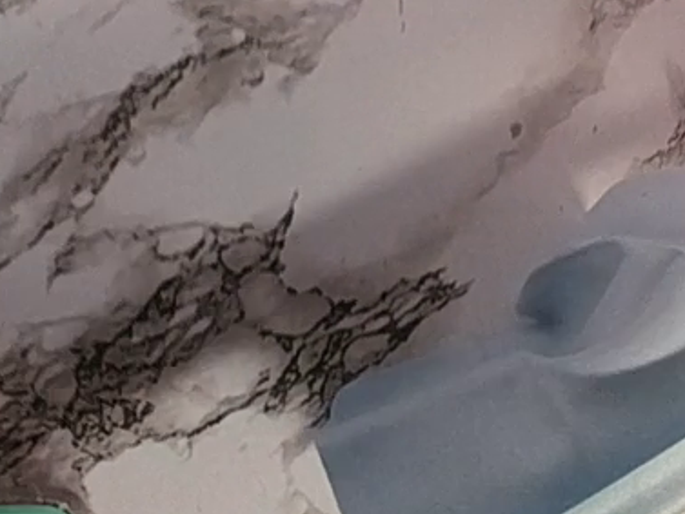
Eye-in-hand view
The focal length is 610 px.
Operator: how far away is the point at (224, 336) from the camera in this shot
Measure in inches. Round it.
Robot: 7 inches
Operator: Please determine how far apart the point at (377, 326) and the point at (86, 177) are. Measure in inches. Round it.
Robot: 4 inches
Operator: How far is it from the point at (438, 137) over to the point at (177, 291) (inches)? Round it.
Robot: 4 inches
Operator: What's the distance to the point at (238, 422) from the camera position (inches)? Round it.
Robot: 6 inches
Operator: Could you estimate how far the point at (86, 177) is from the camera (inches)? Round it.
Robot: 6 inches
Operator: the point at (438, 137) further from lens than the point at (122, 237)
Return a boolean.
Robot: true
